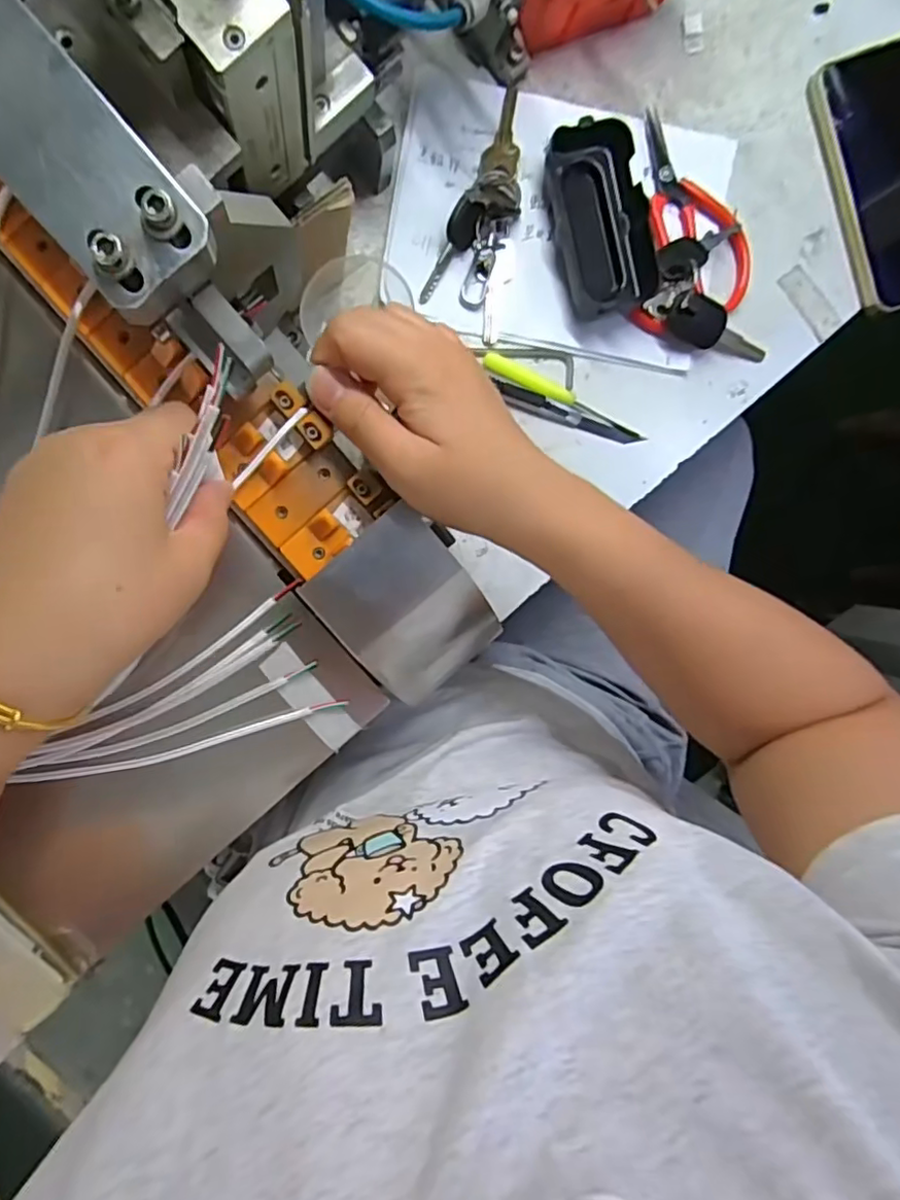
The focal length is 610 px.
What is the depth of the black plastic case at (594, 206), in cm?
38.4
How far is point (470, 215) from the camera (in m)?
0.369
